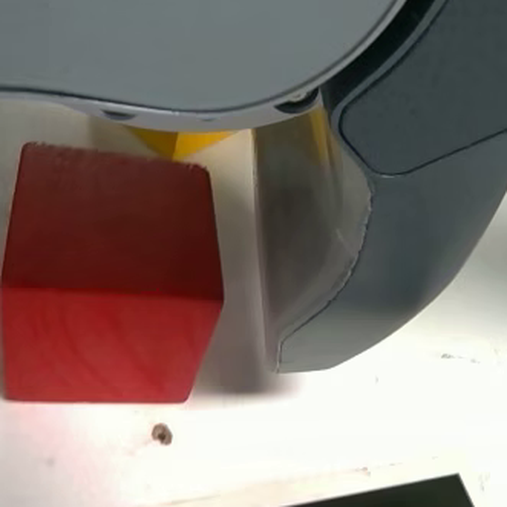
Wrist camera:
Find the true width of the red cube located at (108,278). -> 3.8cm
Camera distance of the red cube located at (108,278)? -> 10.6cm
